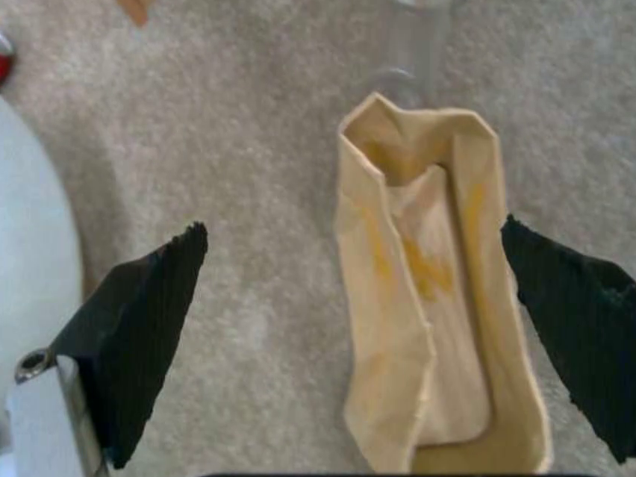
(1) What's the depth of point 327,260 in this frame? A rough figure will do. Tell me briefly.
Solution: Its depth is about 28 centimetres.
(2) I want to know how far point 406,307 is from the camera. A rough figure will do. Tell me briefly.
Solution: Point 406,307 sits about 21 centimetres away.
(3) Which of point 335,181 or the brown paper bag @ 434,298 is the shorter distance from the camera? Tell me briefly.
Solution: The brown paper bag @ 434,298 is nearer the lens.
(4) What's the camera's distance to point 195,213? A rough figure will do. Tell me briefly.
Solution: The camera is 32 centimetres from point 195,213.
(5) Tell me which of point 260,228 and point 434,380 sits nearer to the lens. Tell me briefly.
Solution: Should be point 434,380.
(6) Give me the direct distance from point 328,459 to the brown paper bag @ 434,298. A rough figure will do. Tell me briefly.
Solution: My estimate is 11 centimetres.
